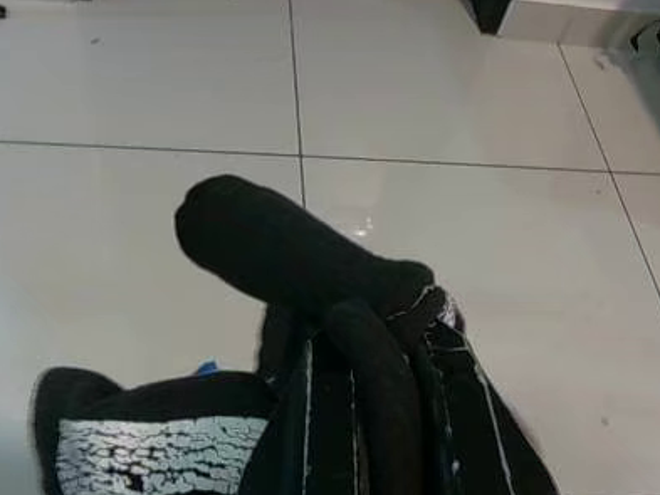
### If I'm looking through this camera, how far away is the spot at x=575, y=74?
127.3 cm.

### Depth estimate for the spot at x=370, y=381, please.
8.0 cm.

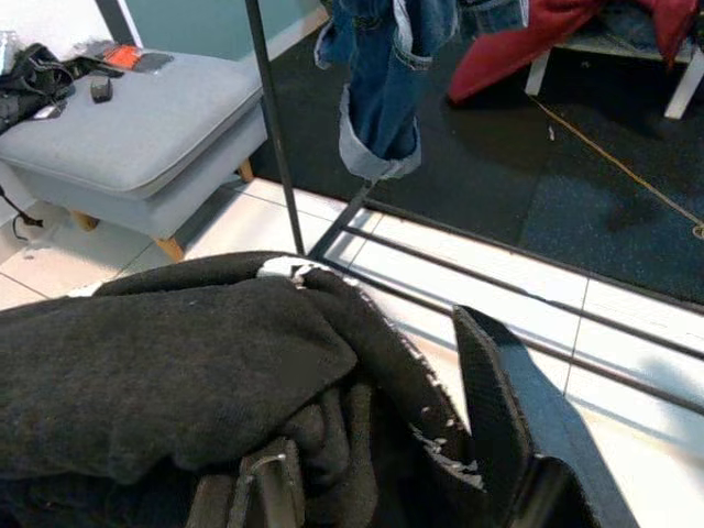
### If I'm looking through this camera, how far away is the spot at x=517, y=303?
97.7 cm.

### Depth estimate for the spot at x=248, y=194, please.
127.5 cm.

